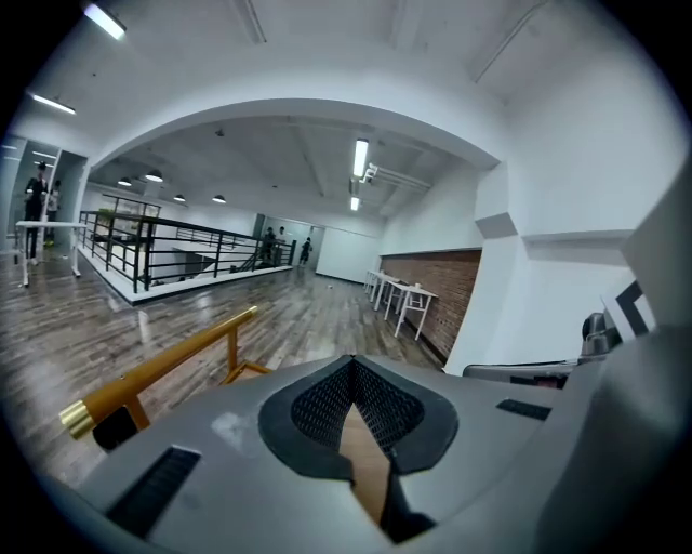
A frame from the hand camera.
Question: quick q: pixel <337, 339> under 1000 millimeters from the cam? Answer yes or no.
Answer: No.

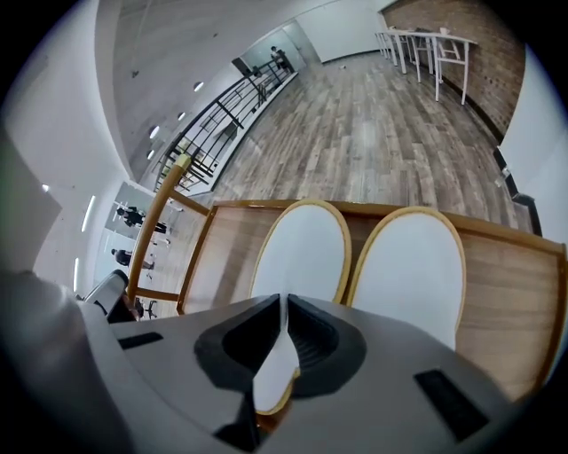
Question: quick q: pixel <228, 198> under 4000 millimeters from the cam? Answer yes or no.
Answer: Yes.

